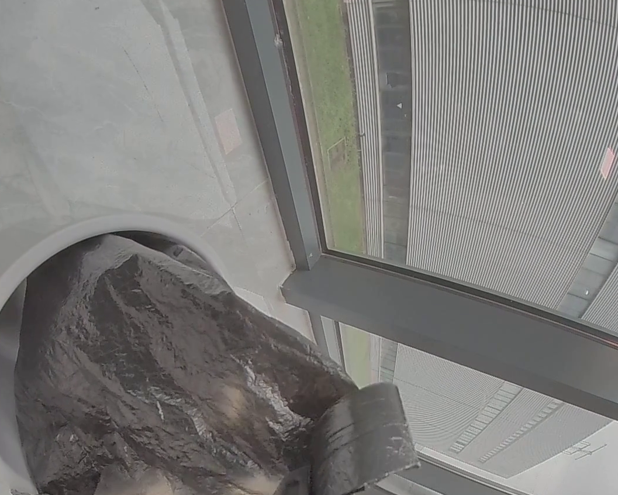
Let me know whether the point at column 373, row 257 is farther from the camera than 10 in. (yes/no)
yes
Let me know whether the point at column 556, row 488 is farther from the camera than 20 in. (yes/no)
yes
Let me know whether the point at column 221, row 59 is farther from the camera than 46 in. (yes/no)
no
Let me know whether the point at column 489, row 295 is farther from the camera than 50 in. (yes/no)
no
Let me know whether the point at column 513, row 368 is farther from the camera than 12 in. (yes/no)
yes
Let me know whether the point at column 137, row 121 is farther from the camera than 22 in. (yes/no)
no
